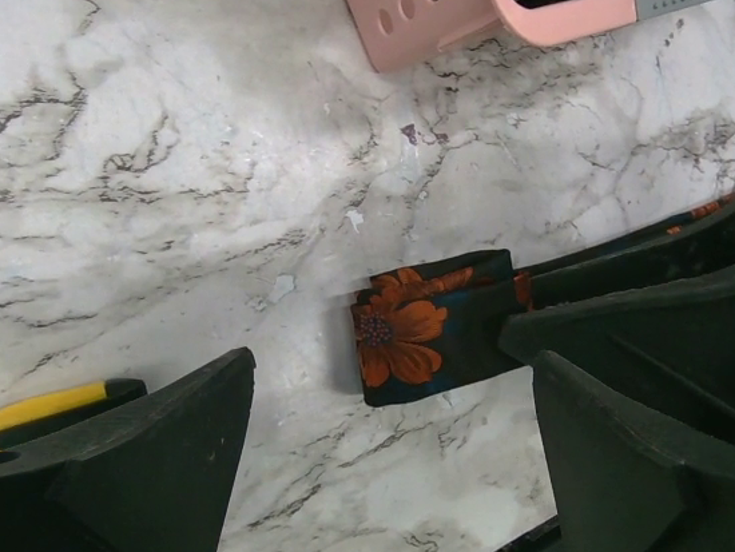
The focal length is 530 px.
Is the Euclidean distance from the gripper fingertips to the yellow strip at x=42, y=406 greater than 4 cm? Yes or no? yes
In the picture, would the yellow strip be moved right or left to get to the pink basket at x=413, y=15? right
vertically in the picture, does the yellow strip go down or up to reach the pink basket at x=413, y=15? up
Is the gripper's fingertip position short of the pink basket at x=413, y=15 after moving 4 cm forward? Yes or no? yes
